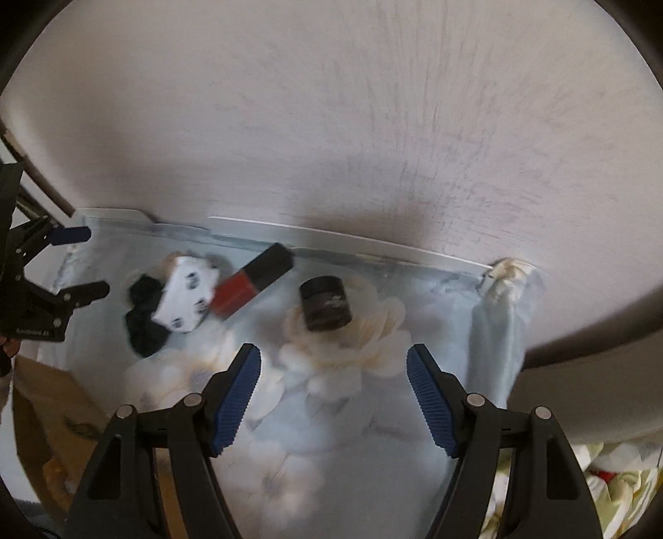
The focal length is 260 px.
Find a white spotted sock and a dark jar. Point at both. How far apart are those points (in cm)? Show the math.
White spotted sock: at (185, 299), depth ≈ 18.1 cm
Dark jar: at (325, 304), depth ≈ 17.6 cm
Gap in the image plane ≈ 11.2 cm
Depth gap = 18.1 − 17.6 = 0.5 cm
Straight-line distance = √(gap in the image plane² + depth gap²) = √(11.2² + 0.5²) = 11.2 cm
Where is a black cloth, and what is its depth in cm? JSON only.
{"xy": [143, 324], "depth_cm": 18.6}
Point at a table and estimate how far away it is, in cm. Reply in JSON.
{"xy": [373, 419], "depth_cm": 16.6}
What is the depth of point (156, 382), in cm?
19.0
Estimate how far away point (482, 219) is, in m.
0.13
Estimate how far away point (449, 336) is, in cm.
18.4
